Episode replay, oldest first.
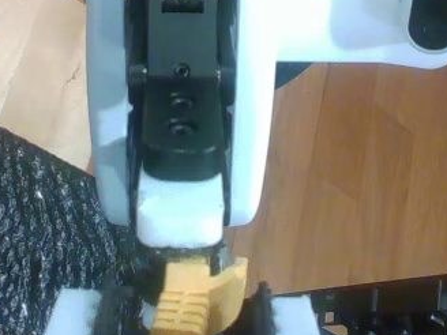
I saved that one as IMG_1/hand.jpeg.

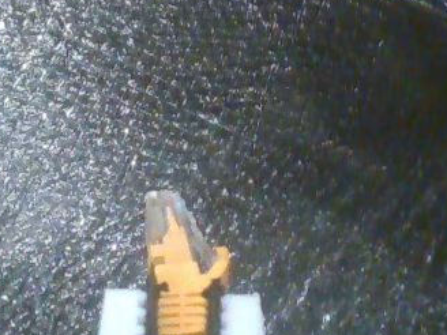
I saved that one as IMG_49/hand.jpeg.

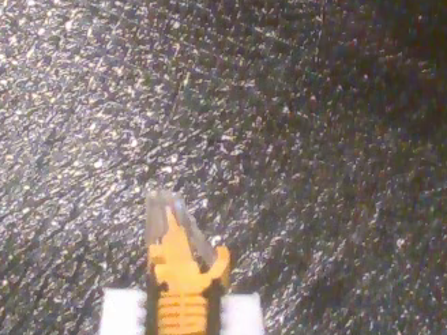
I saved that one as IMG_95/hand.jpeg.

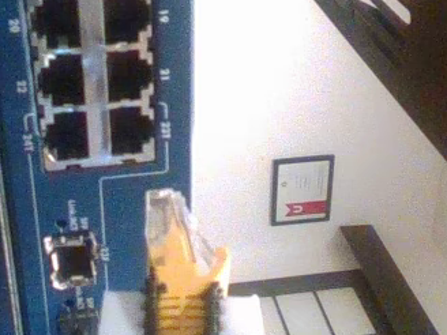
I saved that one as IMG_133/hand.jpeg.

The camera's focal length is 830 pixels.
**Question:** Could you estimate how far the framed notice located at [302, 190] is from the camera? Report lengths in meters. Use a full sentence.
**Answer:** The estimated depth of the framed notice located at [302, 190] from the camera is 3.55 m.

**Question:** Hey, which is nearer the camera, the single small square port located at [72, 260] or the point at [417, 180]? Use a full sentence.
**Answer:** Comparing the single small square port located at [72, 260] with the point at [417, 180], the nearer to the camera is the single small square port located at [72, 260].

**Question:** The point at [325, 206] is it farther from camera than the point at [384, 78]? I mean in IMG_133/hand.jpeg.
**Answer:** yes

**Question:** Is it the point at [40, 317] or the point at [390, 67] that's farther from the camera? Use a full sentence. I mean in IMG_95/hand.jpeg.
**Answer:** Between the point at [40, 317] and the point at [390, 67], the one lying at greater depth is the point at [390, 67].

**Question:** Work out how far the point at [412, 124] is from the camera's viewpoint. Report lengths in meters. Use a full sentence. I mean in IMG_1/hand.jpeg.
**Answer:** The camera depth at the point at [412, 124] is 2.27 m.

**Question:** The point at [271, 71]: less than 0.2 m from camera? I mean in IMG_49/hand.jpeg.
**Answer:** no

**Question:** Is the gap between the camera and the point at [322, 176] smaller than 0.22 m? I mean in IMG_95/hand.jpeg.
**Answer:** no

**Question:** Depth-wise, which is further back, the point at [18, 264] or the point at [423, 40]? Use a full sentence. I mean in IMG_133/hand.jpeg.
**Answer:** Of the point at [18, 264] and the point at [423, 40], the camera is farther from the point at [423, 40].

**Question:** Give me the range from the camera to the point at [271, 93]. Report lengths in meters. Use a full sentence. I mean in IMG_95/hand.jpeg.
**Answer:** Measured from the camera, the point at [271, 93] is 0.35 m away.

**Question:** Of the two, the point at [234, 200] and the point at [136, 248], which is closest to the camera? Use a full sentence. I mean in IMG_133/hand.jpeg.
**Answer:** Of the point at [234, 200] and the point at [136, 248], nearest the camera position is the point at [136, 248].

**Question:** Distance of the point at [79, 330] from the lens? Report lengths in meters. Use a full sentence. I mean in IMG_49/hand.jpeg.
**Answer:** The distance from the camera to the point at [79, 330] comes out to 0.22 m.

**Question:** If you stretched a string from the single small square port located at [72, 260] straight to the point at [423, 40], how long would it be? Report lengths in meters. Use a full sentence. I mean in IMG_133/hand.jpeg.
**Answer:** From the single small square port located at [72, 260] to the point at [423, 40] it is 0.27 m.

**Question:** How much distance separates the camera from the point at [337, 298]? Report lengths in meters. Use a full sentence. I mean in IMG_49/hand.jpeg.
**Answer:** The photo places the point at [337, 298] at a depth of 0.37 m.

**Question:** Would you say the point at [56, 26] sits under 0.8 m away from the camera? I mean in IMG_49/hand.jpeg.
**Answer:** yes

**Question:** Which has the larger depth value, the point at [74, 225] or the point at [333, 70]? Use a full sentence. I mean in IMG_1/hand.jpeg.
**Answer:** Of the point at [74, 225] and the point at [333, 70], the one farther from the camera is the point at [333, 70].

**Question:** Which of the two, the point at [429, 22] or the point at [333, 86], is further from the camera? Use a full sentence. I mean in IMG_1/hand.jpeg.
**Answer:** Of the point at [429, 22] and the point at [333, 86], the camera is farther from the point at [333, 86].

